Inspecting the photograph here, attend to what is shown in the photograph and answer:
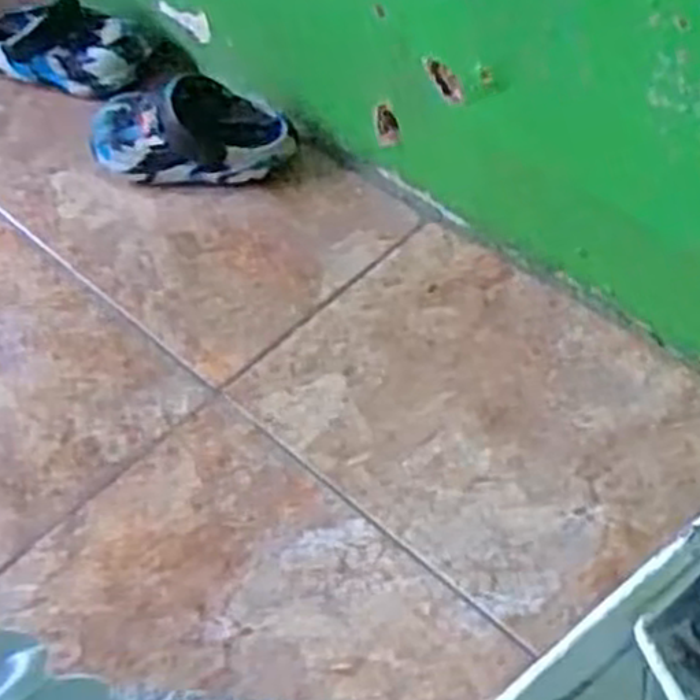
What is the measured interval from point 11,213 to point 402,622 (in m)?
0.509

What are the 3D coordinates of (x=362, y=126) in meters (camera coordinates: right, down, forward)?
(0.010, -0.183, 0.855)

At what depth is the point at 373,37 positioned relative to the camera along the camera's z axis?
2.524 feet

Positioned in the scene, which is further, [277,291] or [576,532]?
[277,291]

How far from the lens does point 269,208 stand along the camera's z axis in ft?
2.848

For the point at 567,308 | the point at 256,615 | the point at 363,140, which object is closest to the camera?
the point at 256,615

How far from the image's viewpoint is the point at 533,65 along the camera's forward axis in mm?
670

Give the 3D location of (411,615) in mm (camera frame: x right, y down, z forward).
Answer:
(38, 160, 640)

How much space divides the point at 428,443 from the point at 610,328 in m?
0.163

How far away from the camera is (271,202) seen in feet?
2.862

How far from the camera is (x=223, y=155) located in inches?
33.96

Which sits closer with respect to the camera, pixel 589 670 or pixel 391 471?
pixel 589 670

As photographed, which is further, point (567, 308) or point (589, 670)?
point (567, 308)

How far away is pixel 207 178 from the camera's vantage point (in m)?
0.880

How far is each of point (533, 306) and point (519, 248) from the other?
5.1 cm

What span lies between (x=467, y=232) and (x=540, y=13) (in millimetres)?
229

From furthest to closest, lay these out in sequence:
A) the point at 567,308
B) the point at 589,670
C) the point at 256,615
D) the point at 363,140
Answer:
the point at 363,140, the point at 567,308, the point at 256,615, the point at 589,670

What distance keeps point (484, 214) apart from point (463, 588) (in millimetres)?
305

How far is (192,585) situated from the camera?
67.3 cm

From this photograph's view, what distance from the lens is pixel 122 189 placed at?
899 mm

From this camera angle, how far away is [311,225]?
0.849 meters

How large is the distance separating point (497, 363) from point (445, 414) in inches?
2.26

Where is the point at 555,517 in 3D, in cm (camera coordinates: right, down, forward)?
(13.1, 10.6, 66.9)
